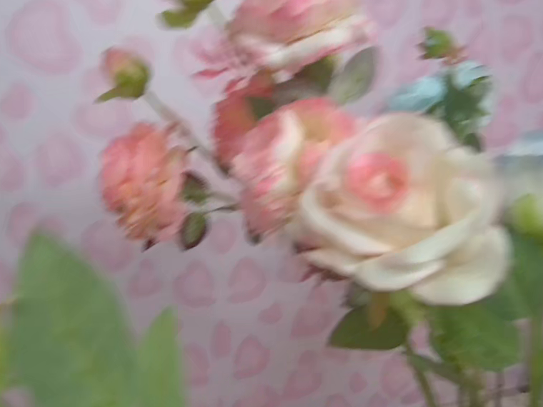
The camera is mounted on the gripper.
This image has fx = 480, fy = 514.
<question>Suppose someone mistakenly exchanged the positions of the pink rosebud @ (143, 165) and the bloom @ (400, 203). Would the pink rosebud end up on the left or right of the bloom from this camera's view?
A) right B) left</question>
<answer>A</answer>
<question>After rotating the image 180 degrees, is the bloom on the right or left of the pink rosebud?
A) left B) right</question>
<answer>A</answer>
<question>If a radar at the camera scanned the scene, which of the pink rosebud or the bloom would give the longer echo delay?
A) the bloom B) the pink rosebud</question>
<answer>B</answer>
